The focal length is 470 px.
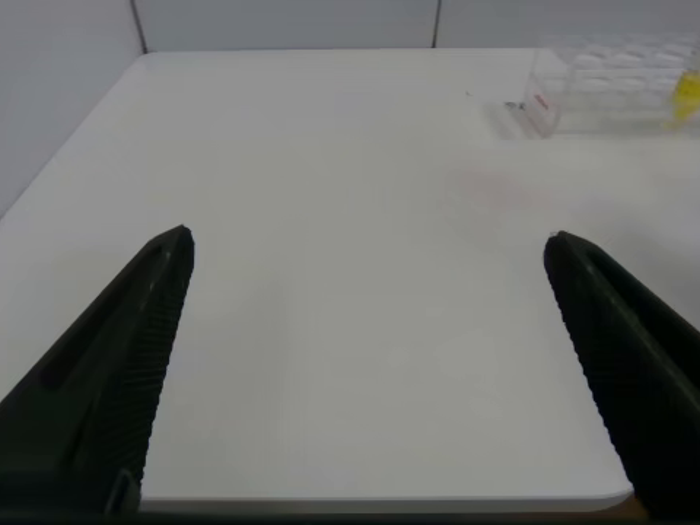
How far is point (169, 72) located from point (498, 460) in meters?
0.54

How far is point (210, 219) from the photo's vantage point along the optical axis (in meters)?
0.36

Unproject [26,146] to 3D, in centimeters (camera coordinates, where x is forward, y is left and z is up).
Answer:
(37.7, 27.1, 9.7)

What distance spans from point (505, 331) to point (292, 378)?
0.13 m

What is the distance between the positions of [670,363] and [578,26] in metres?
0.70

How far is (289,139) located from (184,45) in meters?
0.27

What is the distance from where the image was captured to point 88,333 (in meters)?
0.08

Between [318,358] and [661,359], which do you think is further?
[318,358]

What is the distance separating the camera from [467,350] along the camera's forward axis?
0.28 meters

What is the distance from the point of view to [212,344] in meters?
0.27

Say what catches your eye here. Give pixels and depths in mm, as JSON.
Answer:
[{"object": "yellow tube", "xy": [693, 91], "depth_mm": 451}]

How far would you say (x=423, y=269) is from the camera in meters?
0.33

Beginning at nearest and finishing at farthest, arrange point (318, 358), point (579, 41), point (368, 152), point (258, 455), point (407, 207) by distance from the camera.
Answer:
point (258, 455) → point (318, 358) → point (407, 207) → point (368, 152) → point (579, 41)

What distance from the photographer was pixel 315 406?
0.817 feet

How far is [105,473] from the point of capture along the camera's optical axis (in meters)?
0.07

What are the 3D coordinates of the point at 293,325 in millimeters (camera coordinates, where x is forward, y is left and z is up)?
(287, 35, -39)

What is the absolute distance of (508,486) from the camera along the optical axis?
22.2 centimetres

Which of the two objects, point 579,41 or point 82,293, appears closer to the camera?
point 82,293
